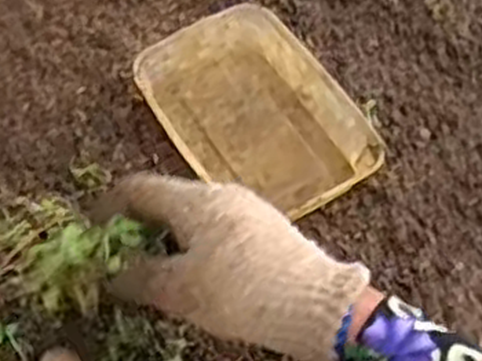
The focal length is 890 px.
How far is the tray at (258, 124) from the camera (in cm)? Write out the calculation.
Opposite edges: (186, 26), (326, 204)
Real size ≈ 16.4 cm
Size in the image = √((326 − 186)² + (204 − 26)²) = 226 px
Depth = focal length × real size / size in the image = 890 × 16.4 / 226 = 64.6 cm
